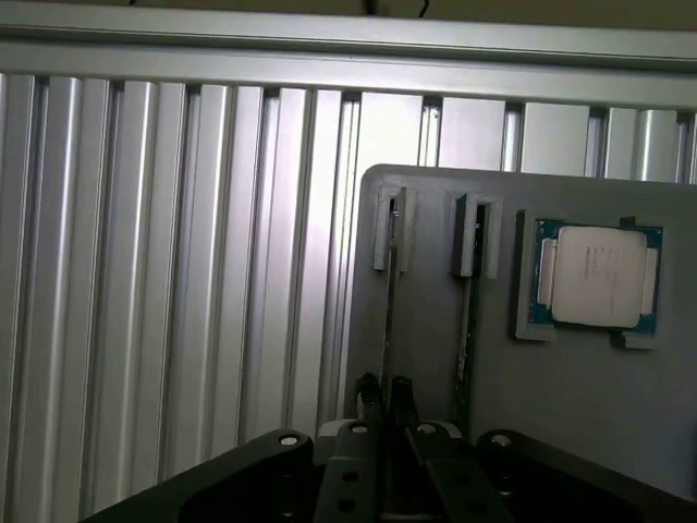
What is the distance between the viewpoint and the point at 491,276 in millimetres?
176

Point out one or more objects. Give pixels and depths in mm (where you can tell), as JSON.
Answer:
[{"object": "ram", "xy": [390, 304]}, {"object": "square silver processor chip", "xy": [596, 278], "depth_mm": 182}, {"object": "grey holder", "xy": [567, 404], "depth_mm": 196}]

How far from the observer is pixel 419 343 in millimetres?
200

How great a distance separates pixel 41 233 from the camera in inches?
8.68

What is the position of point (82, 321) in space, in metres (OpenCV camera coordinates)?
(-0.137, 0.029, 0.219)

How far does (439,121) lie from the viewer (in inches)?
8.27

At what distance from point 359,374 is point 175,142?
14.7cm

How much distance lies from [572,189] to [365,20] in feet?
0.42

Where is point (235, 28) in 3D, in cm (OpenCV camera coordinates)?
(-5.5, -11.8, 21.1)

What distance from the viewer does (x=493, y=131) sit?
0.21 metres

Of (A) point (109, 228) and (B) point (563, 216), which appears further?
(A) point (109, 228)

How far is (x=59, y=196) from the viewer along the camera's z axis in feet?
0.72

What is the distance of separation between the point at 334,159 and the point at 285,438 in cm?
14.5

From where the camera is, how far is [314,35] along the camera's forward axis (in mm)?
209

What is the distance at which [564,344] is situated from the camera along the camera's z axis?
0.20 meters

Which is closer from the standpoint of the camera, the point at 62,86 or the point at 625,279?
the point at 625,279

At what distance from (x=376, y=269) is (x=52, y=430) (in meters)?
0.19
